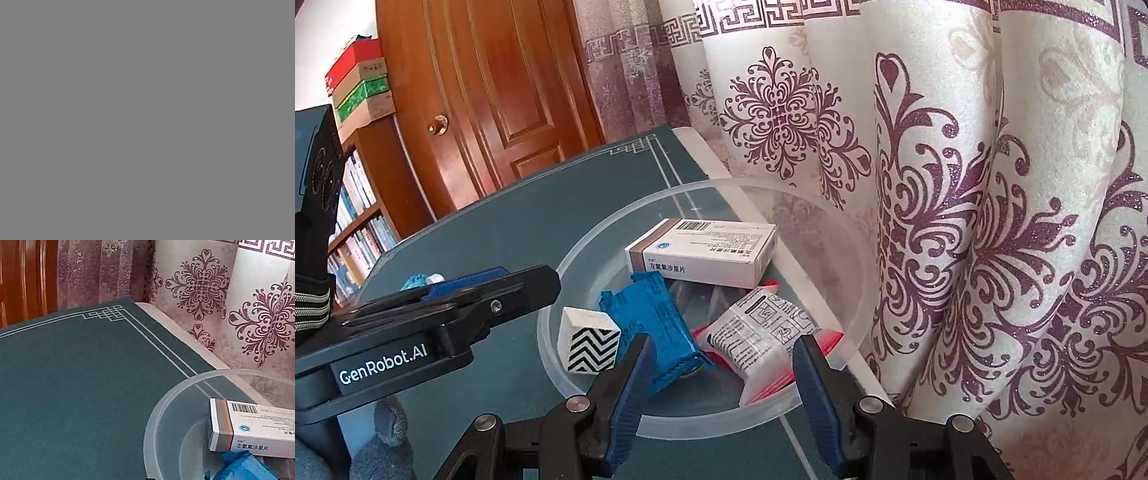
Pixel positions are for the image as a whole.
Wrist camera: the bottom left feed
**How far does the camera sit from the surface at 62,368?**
Roughly 0.328 m.

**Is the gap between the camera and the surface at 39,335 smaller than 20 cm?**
Nope.

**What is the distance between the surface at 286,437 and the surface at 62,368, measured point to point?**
Roughly 0.280 m.

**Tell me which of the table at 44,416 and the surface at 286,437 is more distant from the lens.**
The table at 44,416.

